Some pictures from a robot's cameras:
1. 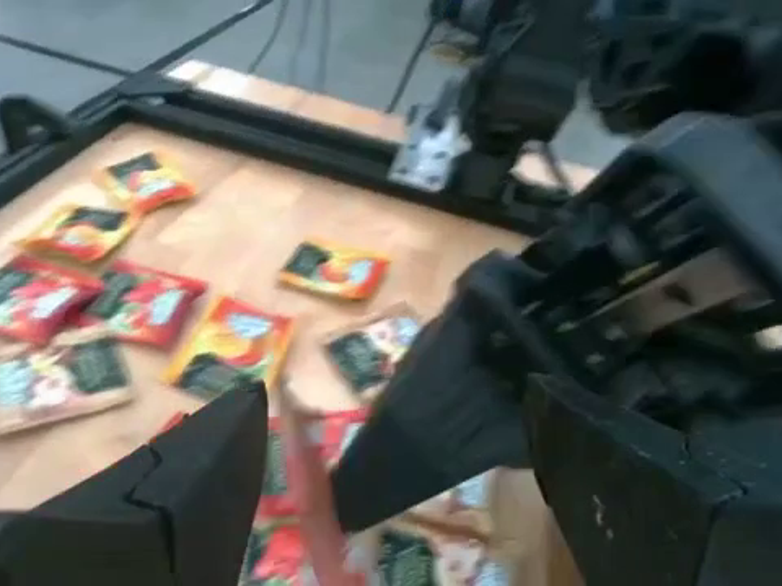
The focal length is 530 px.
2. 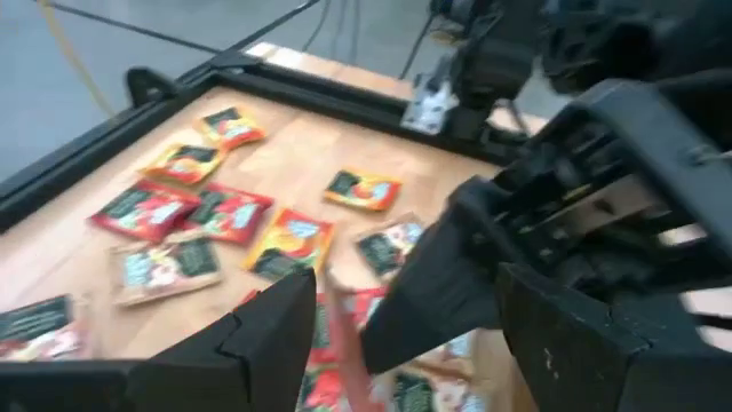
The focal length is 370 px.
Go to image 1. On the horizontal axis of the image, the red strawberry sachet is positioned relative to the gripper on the left.
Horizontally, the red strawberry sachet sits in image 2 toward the left.
